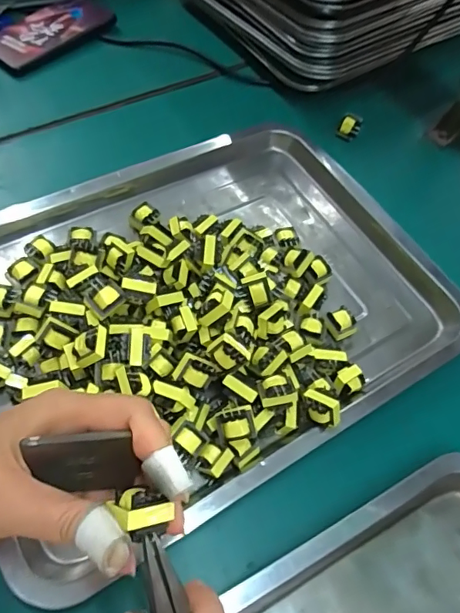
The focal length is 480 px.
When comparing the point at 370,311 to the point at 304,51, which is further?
the point at 304,51

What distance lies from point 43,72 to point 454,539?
0.60m

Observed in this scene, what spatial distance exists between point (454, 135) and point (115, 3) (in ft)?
1.57

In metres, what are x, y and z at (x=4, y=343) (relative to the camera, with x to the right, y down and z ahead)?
(-0.164, 0.027, 0.339)

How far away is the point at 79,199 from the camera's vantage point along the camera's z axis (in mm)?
418

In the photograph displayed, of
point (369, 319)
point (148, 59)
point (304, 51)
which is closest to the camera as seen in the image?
point (369, 319)

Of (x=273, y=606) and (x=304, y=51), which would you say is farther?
(x=304, y=51)

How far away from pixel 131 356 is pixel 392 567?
21.5cm

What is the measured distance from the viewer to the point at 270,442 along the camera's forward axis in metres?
0.34

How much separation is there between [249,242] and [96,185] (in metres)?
0.15

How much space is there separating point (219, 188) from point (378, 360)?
0.720 feet

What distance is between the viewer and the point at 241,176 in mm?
478

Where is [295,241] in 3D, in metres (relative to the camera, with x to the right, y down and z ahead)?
(0.058, -0.058, 0.425)

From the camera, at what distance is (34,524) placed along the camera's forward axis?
19.5cm

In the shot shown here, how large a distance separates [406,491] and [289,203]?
11.07 inches

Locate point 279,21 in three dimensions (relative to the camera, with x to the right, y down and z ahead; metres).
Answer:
(0.052, -0.306, 0.512)

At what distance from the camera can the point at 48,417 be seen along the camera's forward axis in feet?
0.69

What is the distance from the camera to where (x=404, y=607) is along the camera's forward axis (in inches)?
11.82

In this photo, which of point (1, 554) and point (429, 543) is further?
point (429, 543)

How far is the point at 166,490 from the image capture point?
19.7 cm

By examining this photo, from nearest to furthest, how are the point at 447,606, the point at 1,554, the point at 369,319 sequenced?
the point at 1,554
the point at 447,606
the point at 369,319

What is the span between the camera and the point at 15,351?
1.081ft

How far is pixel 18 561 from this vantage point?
0.27 meters
